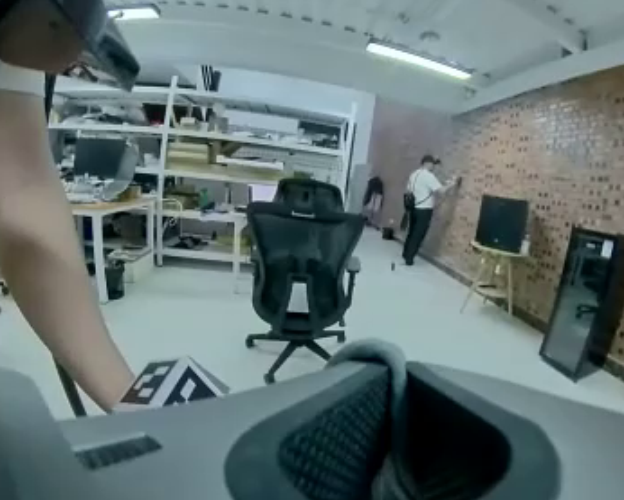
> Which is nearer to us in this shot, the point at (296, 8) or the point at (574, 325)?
the point at (574, 325)
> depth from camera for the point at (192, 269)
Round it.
10 feet
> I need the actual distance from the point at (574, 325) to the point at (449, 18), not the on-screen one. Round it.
9 feet
